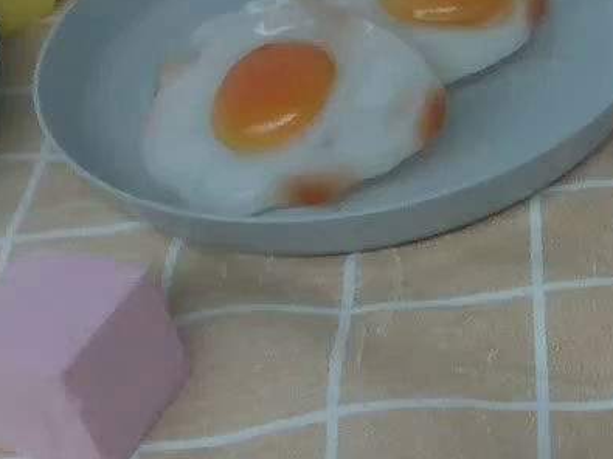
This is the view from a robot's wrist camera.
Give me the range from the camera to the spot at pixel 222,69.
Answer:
17 inches
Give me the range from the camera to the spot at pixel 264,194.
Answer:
15 inches
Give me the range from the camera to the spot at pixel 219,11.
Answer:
18 inches
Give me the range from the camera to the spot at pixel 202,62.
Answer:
17 inches
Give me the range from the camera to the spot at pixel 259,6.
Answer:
18 inches
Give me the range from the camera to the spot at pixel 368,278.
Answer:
14 inches
